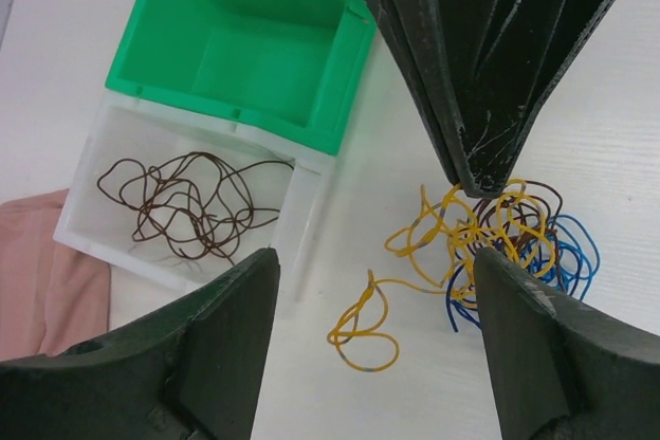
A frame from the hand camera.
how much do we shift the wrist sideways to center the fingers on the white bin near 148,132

187 mm to the left

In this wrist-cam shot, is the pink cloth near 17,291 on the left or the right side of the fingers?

left

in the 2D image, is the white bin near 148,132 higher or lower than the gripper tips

higher

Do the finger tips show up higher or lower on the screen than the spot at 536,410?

higher

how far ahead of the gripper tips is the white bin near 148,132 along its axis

roughly 200 mm

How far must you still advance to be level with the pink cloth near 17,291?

roughly 124 mm

